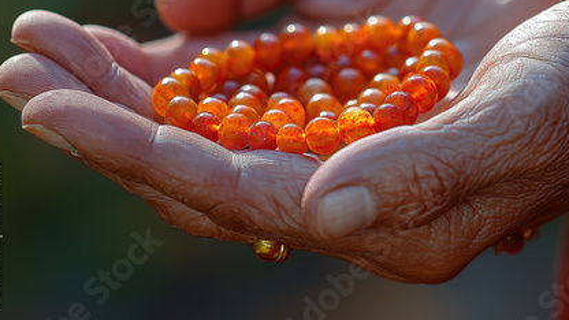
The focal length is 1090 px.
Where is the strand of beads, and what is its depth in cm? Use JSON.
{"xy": [311, 86], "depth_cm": 28.0}
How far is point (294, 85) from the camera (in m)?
0.289
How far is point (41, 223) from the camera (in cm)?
40.0
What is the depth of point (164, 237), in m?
0.420
